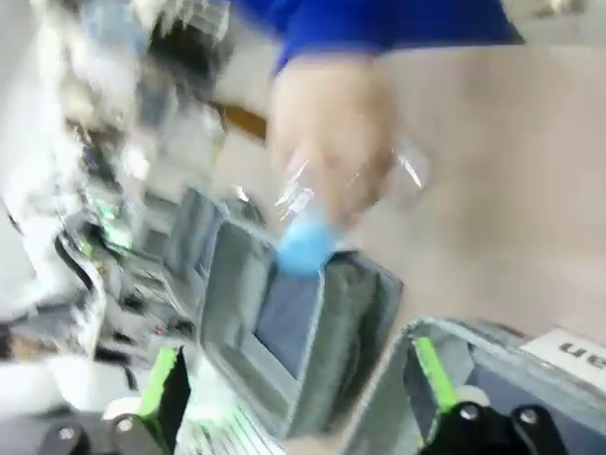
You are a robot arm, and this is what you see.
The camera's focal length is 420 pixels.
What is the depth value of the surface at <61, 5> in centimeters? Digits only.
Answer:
435
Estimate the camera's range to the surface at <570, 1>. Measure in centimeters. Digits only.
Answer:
119
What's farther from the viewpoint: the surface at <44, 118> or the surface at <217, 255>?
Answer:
surface at <44, 118>
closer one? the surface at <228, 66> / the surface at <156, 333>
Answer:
surface at <156, 333>
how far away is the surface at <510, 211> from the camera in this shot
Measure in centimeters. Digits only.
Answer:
37
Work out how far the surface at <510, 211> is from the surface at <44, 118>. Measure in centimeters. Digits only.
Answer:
564
